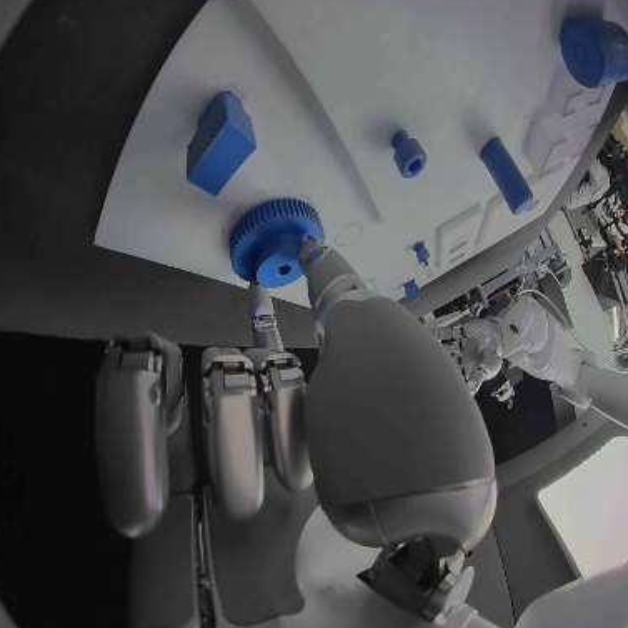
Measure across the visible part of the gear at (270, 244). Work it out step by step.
Actual size ≈ 4.9 cm
Endpoints: (249, 280), (297, 200)
Size in the image = √((297 − 249)² + (280 − 200)²) = 93 px
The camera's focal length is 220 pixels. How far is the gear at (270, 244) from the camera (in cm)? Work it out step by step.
Depth = focal length × actual size ÷ size in the image = 220 × 4.9 ÷ 93 = 11.6 cm
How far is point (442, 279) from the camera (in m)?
0.388
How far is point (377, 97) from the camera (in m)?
0.066
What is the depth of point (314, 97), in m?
0.070
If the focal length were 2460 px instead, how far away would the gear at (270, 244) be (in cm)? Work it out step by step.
Depth = focal length × actual size ÷ size in the image = 2460 × 4.9 ÷ 93 = 129.6 cm
